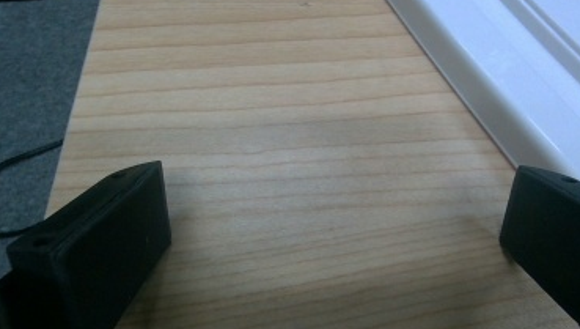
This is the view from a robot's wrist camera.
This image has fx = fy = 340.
From where the picture was taken, point (203, 203) is about 101 millimetres away.
Looking through the camera, point (253, 106) is about 115 millimetres away.
The distance from the camera to point (66, 145) is 109 millimetres.
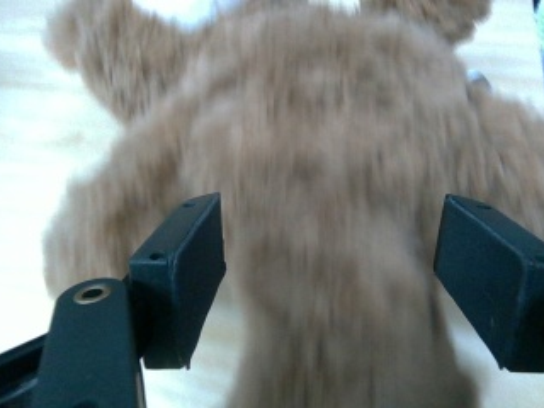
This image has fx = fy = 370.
From where the picture was taken, point (515, 196) is about 166 millimetres away.
Looking through the camera, point (541, 70) is about 255 millimetres away.
The distance from the camera to point (483, 46) is 275 millimetres.
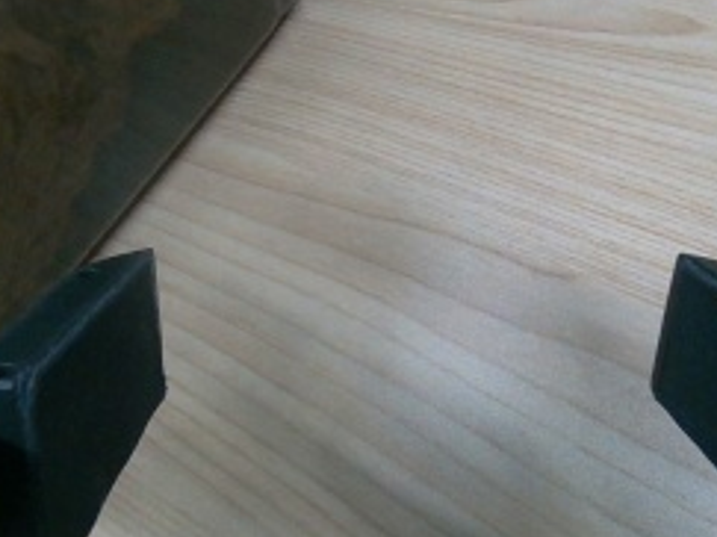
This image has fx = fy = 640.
From where the picture was taken, point (538, 405) is about 135 millimetres away.
Looking through the camera, point (449, 311) is about 149 millimetres away.
The distance from the camera to point (565, 57) is 187 millimetres.
